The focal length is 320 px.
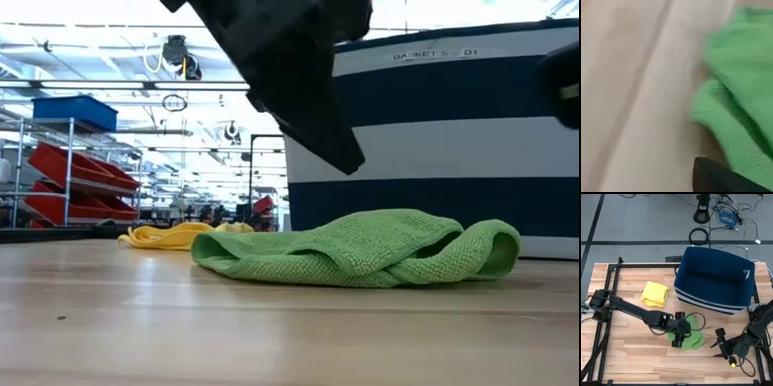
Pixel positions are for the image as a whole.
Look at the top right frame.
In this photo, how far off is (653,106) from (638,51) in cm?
5.0

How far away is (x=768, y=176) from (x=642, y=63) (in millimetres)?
114

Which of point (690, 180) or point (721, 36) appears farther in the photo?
point (721, 36)

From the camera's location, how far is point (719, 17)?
11.49 inches

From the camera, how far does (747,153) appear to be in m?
0.202

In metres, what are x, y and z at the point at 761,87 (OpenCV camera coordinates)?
(0.053, -0.005, 0.229)

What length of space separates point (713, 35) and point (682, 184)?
0.429ft

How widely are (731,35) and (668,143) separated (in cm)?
10.7

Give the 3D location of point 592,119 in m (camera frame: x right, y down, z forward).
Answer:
(-0.055, 0.015, 0.203)

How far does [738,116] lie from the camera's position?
0.220 m

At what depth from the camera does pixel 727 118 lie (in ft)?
0.691

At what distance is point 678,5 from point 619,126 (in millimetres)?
133

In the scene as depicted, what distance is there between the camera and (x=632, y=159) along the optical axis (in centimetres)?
19.5

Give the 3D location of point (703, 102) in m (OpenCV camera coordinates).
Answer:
(0.016, 0.005, 0.219)

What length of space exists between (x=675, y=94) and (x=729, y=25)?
84 mm

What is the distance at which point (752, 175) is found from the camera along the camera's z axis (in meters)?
0.197

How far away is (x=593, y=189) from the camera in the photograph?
178 mm

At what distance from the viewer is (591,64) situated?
0.228m

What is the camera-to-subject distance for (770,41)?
0.260 meters
